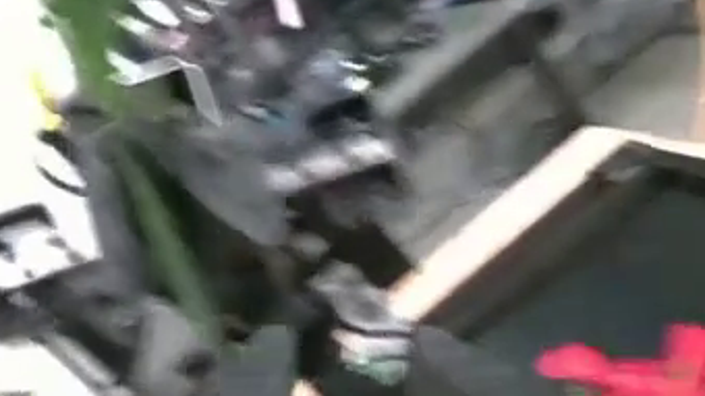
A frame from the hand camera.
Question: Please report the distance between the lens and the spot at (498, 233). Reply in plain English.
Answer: It's roughly 753 millimetres from the lens.

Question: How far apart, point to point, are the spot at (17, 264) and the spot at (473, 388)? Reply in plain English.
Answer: 236 millimetres

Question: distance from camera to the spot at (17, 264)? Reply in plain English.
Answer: The depth is 262 millimetres.

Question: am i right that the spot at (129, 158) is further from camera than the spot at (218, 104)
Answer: no

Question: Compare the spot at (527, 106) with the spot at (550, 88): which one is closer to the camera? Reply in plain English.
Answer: The spot at (550, 88) is nearer the lens.

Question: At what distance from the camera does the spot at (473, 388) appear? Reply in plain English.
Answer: About 80 millimetres from the camera.

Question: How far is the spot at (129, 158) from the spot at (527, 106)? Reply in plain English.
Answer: Best guess: 3148 millimetres.

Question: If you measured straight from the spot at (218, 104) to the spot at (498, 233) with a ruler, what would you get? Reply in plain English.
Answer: That's roughly 512 millimetres.

